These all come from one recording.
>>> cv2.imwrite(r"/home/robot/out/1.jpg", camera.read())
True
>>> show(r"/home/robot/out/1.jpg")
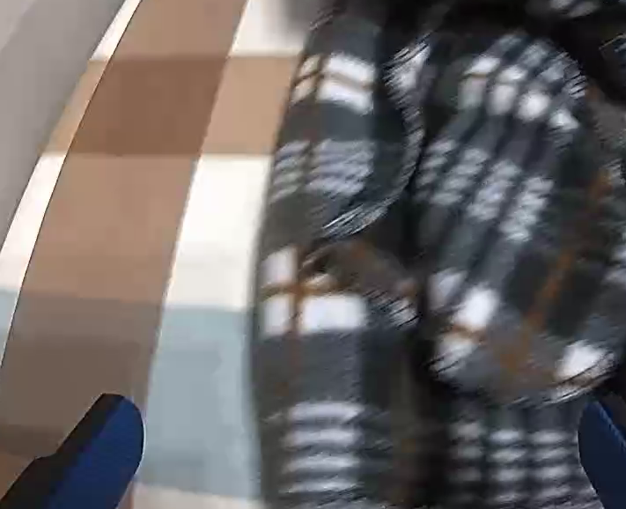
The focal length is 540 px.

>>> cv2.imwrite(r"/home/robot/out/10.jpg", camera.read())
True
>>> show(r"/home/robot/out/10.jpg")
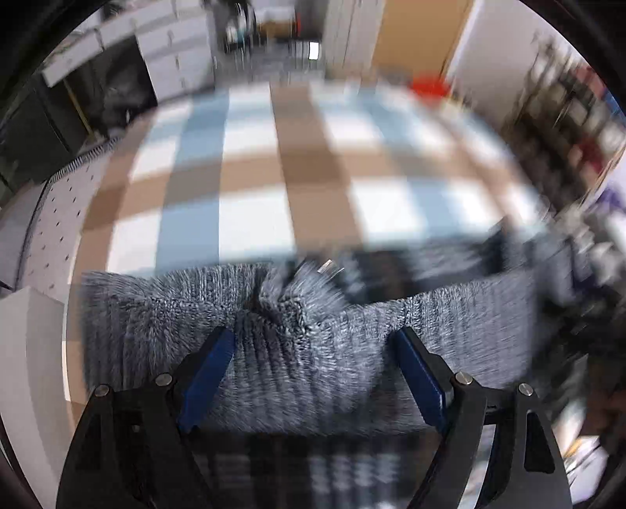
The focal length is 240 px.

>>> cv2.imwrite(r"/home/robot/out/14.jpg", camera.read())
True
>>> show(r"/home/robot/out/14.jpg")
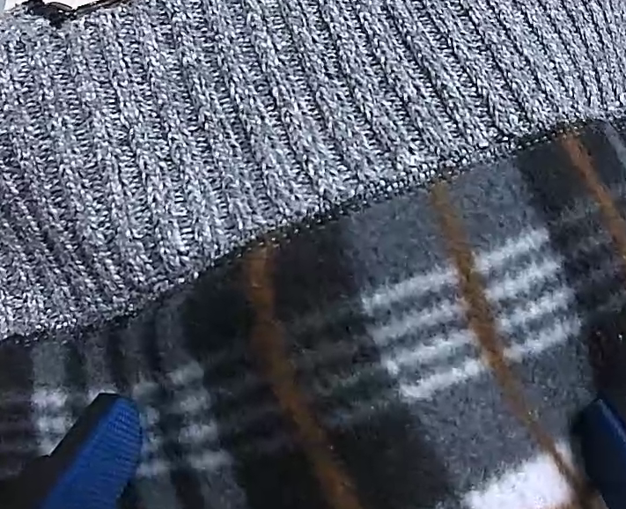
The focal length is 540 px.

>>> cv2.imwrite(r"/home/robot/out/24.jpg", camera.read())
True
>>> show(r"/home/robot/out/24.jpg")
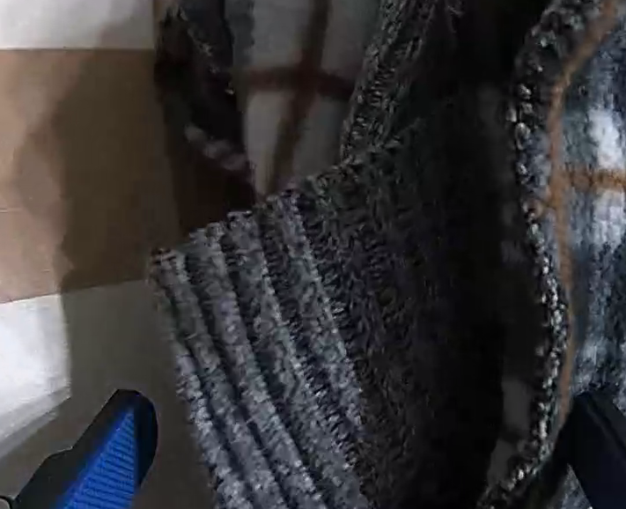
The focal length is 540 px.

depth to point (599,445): 8.6 centimeters
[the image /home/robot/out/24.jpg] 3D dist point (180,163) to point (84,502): 8.7 centimeters
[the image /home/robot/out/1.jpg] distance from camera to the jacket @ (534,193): 17.6 centimeters
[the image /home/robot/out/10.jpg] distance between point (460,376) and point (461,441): 3.2 centimeters
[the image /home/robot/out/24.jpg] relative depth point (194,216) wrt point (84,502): 5.9 centimeters
